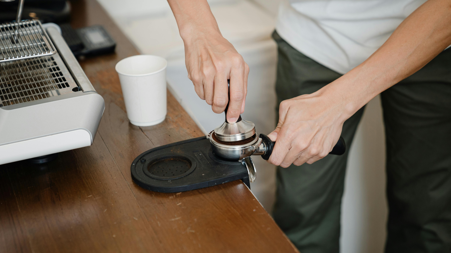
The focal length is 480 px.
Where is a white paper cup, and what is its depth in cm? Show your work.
Position in the image: (144, 88)
Edges: (139, 55), (147, 125)
Span in the image = sqrt((147 - 139)**2 + (125 - 55)**2) = 70 px
Real span ~ 10.8 cm
Distance = focal length * real span / span in the image = 480 * 10.8 / 70 = 74.1 cm
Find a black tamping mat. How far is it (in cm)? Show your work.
Position in the image: (185, 168)
Edges: (130, 168), (245, 167)
Span in the image = sqrt((245 - 130)**2 + (168 - 167)**2) = 115 px
Real span ~ 15.2 cm
Distance = focal length * real span / span in the image = 480 * 15.2 / 115 = 63.4 cm
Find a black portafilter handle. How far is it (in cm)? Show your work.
Position in the image: (271, 145)
Edges: (264, 144), (345, 147)
Span in the image = sqrt((345 - 264)**2 + (147 - 144)**2) = 81 px
Real span ~ 12.1 cm
Distance = focal length * real span / span in the image = 480 * 12.1 / 81 = 71.7 cm
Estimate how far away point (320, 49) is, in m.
0.944
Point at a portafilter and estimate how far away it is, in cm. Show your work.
Position in the image: (247, 143)
Edges: (206, 136), (344, 151)
Span in the image = sqrt((344 - 206)**2 + (151 - 136)**2) = 139 px
Real span ~ 18.7 cm
Distance = focal length * real span / span in the image = 480 * 18.7 / 139 = 64.6 cm
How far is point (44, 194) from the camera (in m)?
0.609
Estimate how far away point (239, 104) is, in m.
0.657
